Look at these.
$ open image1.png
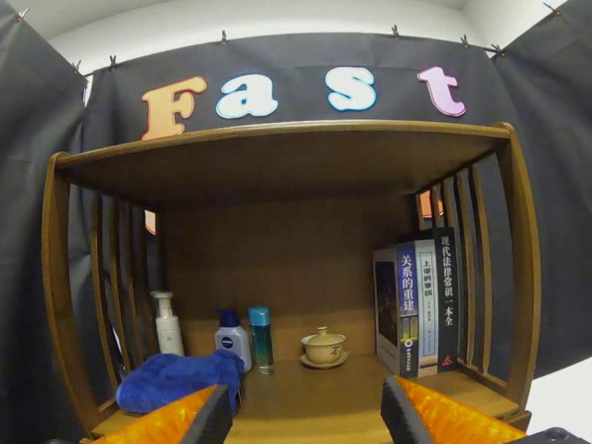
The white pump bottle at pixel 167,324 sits 21 inches from the camera.
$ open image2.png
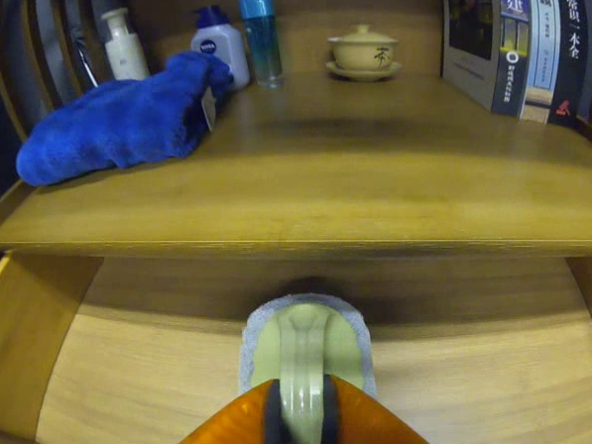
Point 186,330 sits 10 inches from the camera.
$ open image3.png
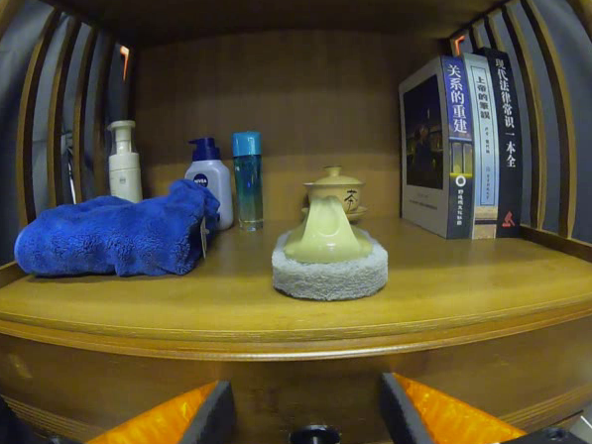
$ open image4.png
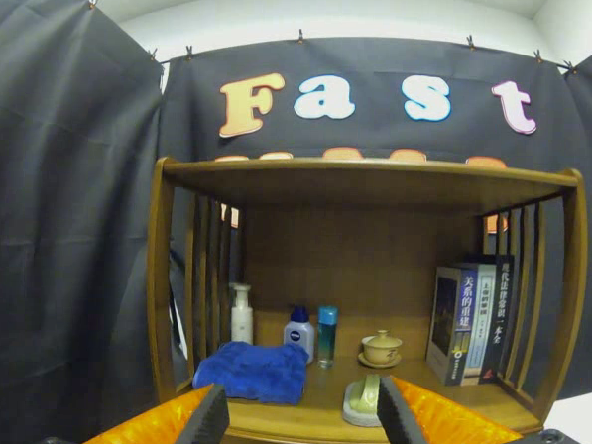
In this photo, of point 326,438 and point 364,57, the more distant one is point 364,57.
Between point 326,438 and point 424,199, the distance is 18 inches.
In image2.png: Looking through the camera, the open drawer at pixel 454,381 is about 7 inches away.
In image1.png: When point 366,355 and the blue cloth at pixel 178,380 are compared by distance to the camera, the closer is the blue cloth at pixel 178,380.
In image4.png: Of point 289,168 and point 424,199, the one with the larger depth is point 424,199.
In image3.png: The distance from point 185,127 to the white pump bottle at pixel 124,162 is 5 inches.
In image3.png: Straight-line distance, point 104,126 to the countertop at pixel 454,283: 18 inches.
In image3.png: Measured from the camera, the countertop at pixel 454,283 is 8 inches away.
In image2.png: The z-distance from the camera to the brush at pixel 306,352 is 5 inches.
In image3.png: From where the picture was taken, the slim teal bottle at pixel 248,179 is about 17 inches away.
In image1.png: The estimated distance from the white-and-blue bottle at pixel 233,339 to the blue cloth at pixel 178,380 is 7 inches.
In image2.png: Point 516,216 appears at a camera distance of 5 inches.
